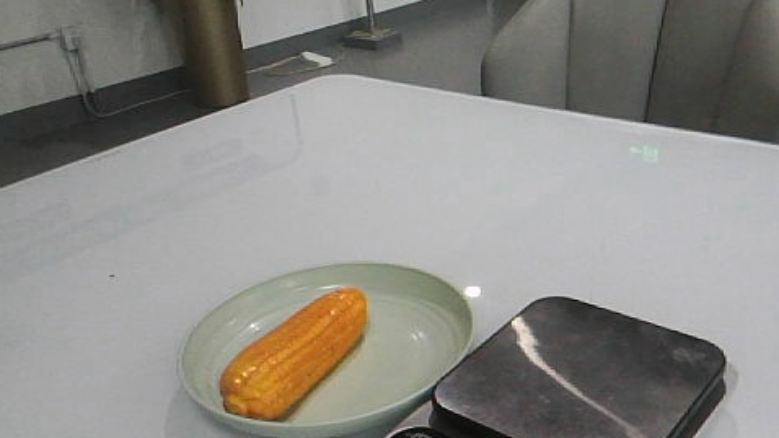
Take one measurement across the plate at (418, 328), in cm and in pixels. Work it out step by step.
Physical size ≈ 19.3 cm
Edge pixels: (182, 378), (472, 324)
Size in pixels = √((472 - 182)² + (378 - 324)²) = 295 px
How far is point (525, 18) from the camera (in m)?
1.23
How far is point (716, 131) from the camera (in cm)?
116.1
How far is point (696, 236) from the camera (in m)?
0.70
